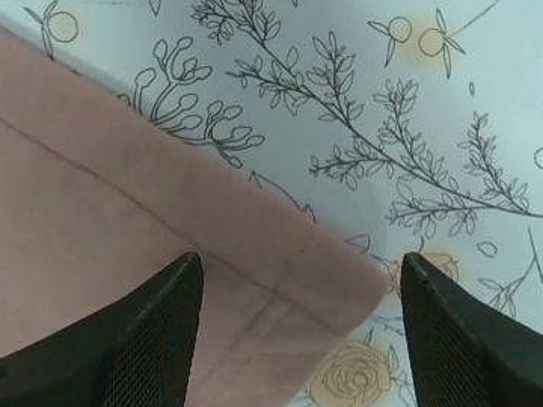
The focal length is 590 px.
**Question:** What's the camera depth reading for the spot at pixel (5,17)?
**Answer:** Around 13.6 cm.

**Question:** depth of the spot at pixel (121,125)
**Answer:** Around 14.7 cm.

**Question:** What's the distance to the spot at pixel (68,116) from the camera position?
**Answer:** Around 14.5 cm.

